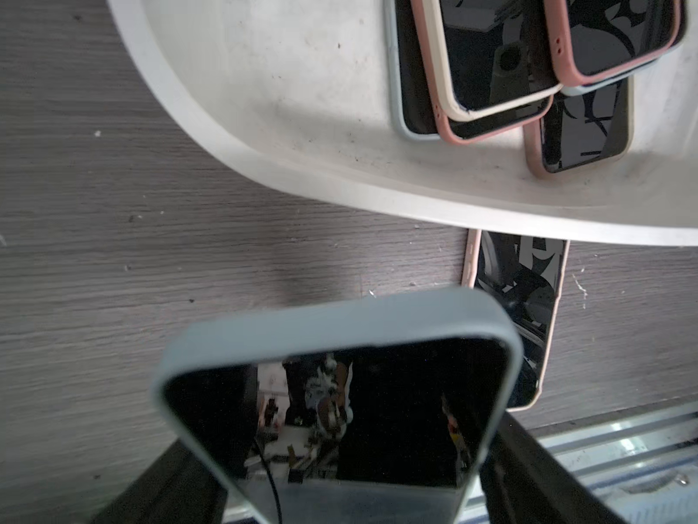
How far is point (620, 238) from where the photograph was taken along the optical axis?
123 millimetres

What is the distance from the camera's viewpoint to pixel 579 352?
241mm

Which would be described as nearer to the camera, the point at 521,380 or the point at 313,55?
the point at 313,55

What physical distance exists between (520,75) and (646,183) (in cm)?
13.0

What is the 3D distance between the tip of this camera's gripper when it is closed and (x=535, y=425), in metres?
0.231

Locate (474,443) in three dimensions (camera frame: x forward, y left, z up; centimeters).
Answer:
(7.3, -3.1, -4.2)

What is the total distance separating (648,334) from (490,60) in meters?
0.261

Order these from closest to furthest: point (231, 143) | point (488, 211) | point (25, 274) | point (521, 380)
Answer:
point (231, 143) < point (488, 211) < point (25, 274) < point (521, 380)

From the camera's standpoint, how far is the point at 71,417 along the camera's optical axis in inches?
6.57

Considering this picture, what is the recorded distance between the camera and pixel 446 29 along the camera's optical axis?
144 millimetres

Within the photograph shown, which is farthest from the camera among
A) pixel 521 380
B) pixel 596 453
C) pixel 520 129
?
pixel 596 453

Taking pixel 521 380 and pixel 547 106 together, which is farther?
pixel 521 380

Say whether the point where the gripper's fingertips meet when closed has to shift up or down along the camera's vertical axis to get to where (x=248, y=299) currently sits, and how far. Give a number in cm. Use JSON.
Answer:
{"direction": "up", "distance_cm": 2.7}

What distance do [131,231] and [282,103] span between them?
0.342ft

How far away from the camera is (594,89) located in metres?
0.182

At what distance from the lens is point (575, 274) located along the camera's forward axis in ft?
0.738

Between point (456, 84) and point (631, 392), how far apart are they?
11.69 inches

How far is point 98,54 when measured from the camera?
0.138 metres

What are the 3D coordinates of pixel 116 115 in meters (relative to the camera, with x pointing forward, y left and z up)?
(0.144, 0.117, 0.069)

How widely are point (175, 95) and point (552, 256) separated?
0.241 metres

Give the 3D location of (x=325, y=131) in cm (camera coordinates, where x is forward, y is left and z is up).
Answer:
(16.4, 1.3, 7.0)

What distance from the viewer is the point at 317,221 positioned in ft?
0.576

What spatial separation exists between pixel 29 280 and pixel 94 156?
0.230 ft

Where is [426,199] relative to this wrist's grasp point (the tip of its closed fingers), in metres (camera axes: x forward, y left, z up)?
(0.007, -0.028, 0.069)

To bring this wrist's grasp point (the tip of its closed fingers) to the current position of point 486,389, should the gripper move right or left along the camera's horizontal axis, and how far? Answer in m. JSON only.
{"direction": "right", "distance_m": 0.029}

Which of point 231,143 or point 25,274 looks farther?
point 25,274

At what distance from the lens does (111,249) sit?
155 millimetres
